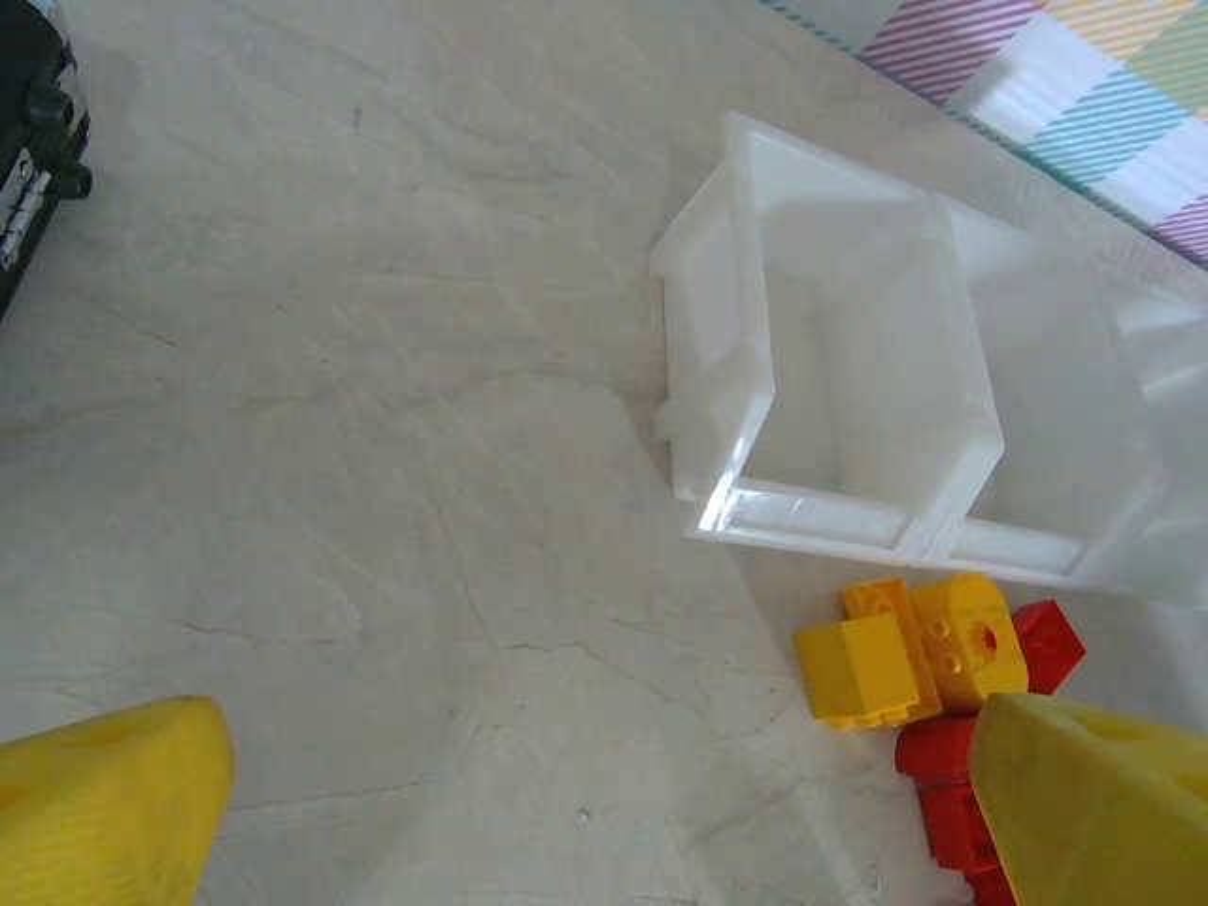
[request] depth from camera for the yellow brick at pixel [854, 659]
Reply in plain English.
[reply] The depth is 30.4 cm.
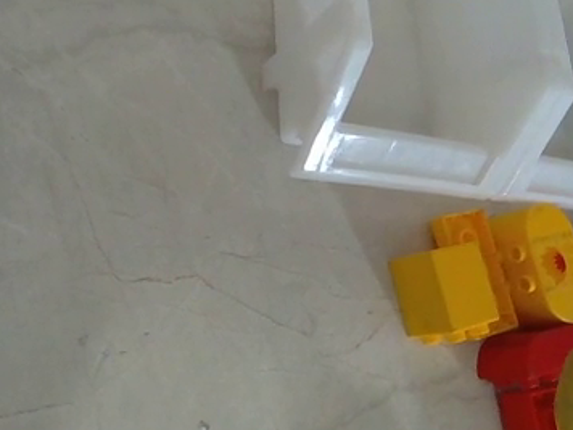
[request] depth from camera for the yellow brick at pixel [445, 297]
Reply in plain English.
[reply] The depth is 28.9 cm.
